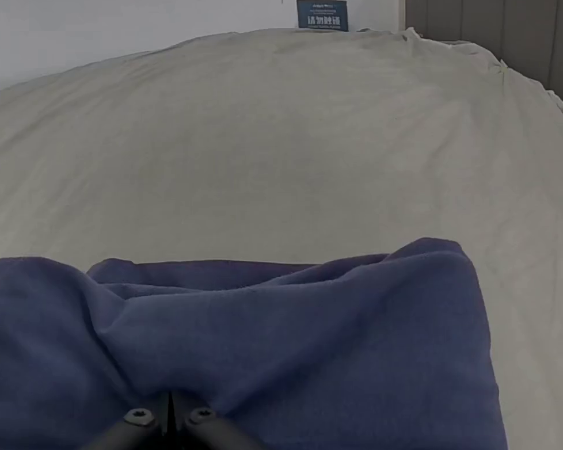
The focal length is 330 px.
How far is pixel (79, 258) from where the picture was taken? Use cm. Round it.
Somewhere near 18cm.
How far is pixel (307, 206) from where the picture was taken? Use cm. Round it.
Somewhere near 22cm.
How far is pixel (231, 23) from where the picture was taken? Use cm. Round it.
Somewhere near 96cm.
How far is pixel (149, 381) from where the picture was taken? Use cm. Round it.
Somewhere near 10cm.
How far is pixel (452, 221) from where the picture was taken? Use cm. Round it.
Somewhere near 22cm.
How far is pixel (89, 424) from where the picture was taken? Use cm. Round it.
Somewhere near 9cm.
